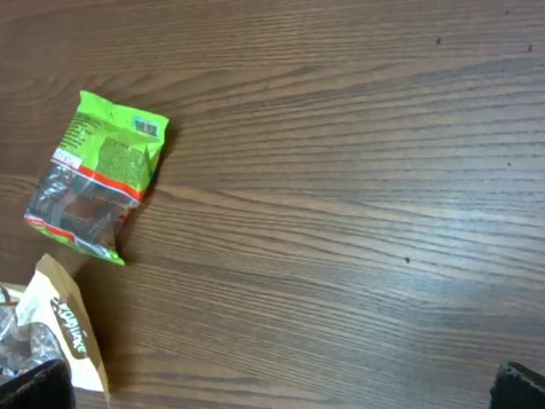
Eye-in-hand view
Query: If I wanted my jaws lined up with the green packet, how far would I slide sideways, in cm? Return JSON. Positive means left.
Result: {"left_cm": 18.5}
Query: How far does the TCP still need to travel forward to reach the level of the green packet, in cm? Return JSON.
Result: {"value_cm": 35.1}
